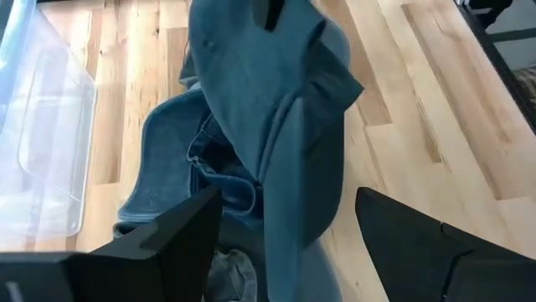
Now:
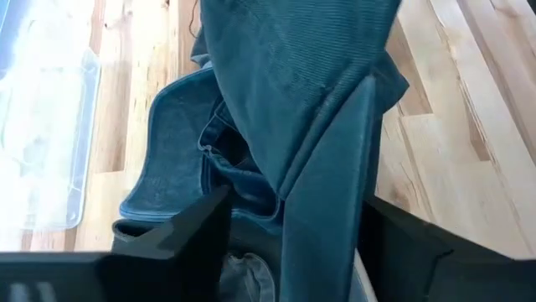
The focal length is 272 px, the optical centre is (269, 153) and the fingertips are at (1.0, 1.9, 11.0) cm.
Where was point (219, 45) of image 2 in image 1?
[206, 76]
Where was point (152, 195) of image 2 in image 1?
[146, 202]
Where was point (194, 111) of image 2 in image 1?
[183, 127]
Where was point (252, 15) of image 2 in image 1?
[228, 56]
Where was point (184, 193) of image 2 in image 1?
[175, 198]
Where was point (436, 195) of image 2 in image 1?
[397, 194]
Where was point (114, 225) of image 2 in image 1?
[114, 228]
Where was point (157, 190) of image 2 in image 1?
[150, 198]
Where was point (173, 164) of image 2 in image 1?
[165, 175]
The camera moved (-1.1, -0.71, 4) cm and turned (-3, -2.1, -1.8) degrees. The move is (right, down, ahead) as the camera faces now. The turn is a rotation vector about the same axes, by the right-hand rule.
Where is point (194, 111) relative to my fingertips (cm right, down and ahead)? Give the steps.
Same point in image 1: (183, 127)
Lens distortion: small
Without the rotation = (183, 127) rotated by (3, 2.1, 1.8) degrees = (194, 110)
Parallax in y = 110 - 111 = -1 px, too small to triangulate
Depth by eye ~ 28.4 cm
Right of the camera = (x - centre x) * depth / focal length = (194 - 269) * 28.4 / 272 = -7.8 cm
Down from the camera = (y - centre y) * depth / focal length = (111 - 153) * 28.4 / 272 = -4.4 cm
Offset = (right, down, depth) - fingertips = (-7.8, -4.4, 28.4) - (1.0, 1.9, 11.0) = (-8.8, -6.3, 17.4) cm
Between the fingers? no
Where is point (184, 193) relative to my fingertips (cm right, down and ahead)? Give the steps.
Same point in image 1: (175, 198)
Lens distortion: small
Without the rotation = (175, 198) rotated by (3, 2.1, 1.8) degrees = (186, 180)
Parallax in y = 180 - 193 = -13 px
Pixels from centre = 180 - 153 = 27 px
Depth = (focal length * move down - pixels from centre * move ahead) / parallax = (272 * (-0.71) - 27 * 4) / (-13) = (-193.12 - 108) / (-13) = -301.12 / (-13) = 23.2 cm
Right of the camera = (x - centre x) * depth / focal length = (184 - 269) * 23.2 / 272 = -7.2 cm
Down from the camera = (y - centre y) * depth / focal length = (193 - 153) * 23.2 / 272 = 3.4 cm
Offset = (right, down, depth) - fingertips = (-7.2, 3.4, 23.2) - (1.0, 1.9, 11.0) = (-8.2, 1.5, 12.2) cm
Between the fingers? no
